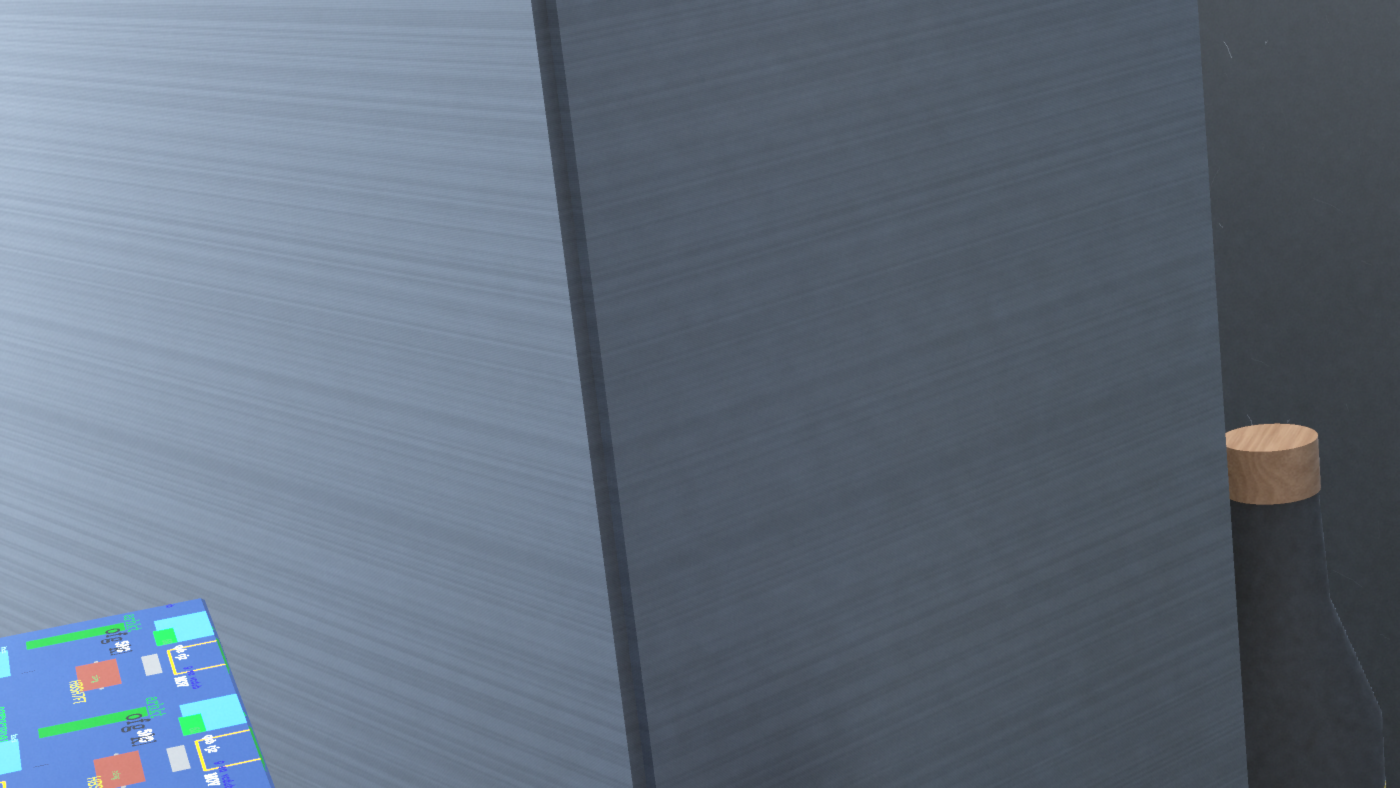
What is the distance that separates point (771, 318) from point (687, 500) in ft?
0.14

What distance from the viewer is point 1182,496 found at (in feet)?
2.09

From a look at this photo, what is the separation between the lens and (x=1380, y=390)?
1.16 meters

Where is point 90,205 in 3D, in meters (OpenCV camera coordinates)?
(-0.159, -0.049, 0.672)

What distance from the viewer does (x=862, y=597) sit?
571mm

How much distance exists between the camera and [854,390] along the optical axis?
0.56 metres

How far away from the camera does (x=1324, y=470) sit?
3.909ft

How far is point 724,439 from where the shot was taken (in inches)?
21.25

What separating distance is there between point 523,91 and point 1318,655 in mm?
396

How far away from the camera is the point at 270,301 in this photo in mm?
610

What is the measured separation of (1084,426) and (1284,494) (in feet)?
0.67

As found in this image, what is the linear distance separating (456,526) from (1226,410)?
72.4cm

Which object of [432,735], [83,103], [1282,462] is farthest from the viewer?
[1282,462]

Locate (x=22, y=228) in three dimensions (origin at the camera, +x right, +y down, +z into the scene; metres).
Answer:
(-0.186, -0.045, 0.709)

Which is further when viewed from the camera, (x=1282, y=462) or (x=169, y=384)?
(x=1282, y=462)

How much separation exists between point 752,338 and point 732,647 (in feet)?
0.22

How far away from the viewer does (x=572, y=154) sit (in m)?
0.51

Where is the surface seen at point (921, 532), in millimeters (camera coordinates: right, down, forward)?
(50, 31, 581)

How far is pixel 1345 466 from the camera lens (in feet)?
3.88

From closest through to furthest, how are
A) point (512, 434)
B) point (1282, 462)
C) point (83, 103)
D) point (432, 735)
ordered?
point (512, 434) < point (432, 735) < point (83, 103) < point (1282, 462)

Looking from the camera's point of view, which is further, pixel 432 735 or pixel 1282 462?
pixel 1282 462

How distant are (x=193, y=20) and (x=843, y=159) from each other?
0.535 ft

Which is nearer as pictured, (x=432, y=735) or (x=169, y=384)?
(x=432, y=735)
